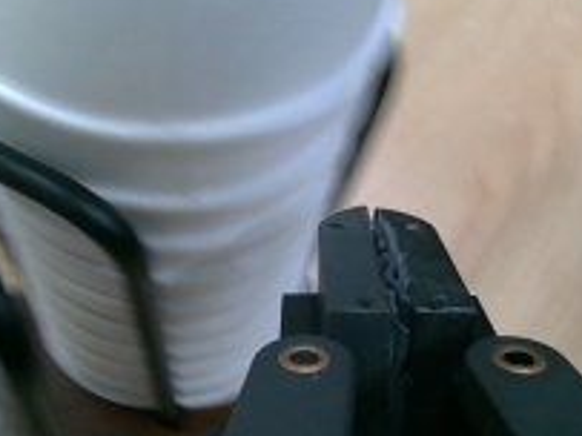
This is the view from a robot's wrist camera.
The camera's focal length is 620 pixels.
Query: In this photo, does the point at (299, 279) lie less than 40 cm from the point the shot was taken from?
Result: Yes.
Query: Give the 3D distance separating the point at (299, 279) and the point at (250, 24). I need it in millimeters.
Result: Approximately 97 mm.
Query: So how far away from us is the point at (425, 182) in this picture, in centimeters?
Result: Approximately 29.4 cm.
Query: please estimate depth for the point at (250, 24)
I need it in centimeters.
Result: Approximately 9.5 cm.
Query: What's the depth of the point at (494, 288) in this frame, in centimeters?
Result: Approximately 26.4 cm.
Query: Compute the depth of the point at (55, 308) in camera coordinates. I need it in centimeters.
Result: Approximately 16.3 cm.
